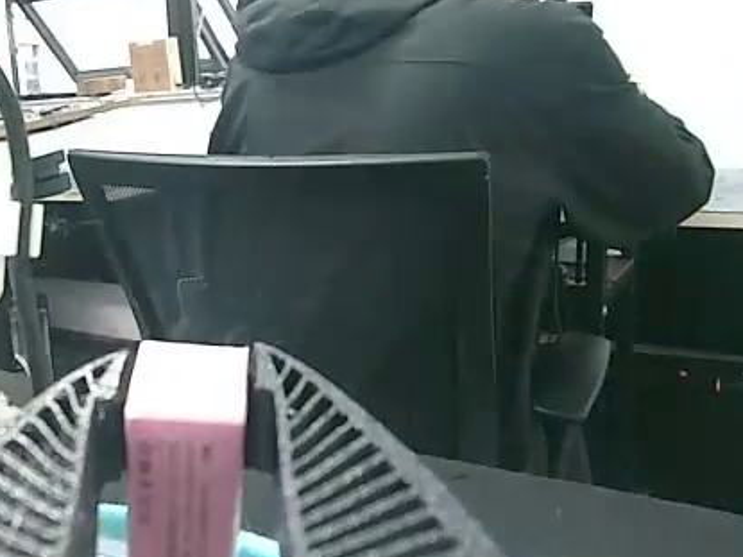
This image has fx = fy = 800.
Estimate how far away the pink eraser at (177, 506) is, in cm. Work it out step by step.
Physical size ≈ 1.7 cm
Endpoints: (130, 505), (239, 508)
Size in pixels = √((239 - 130)² + (508 - 505)²) = 109 px
Depth = focal length × physical size / size in pixels = 800 × 1.7 / 109 = 12.5 cm
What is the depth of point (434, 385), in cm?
79.0
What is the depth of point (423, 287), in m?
0.75
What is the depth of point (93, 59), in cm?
294.4
